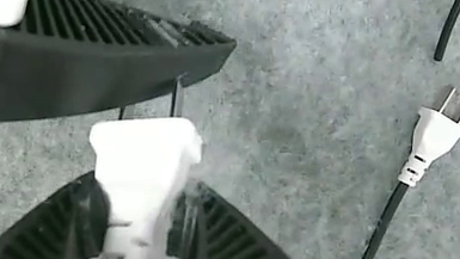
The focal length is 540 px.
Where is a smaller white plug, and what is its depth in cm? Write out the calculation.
Position in the image: (440, 130)
Opposite edges: (418, 123), (447, 152)
Apparent span = √((447 − 418)² + (152 − 123)²) = 41 px
True span ≈ 2.1 cm
Depth = focal length × true span ÷ apparent span = 540 × 2.1 ÷ 41 = 27.7 cm
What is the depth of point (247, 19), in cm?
26.2
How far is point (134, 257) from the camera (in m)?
0.121
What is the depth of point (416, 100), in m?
0.286
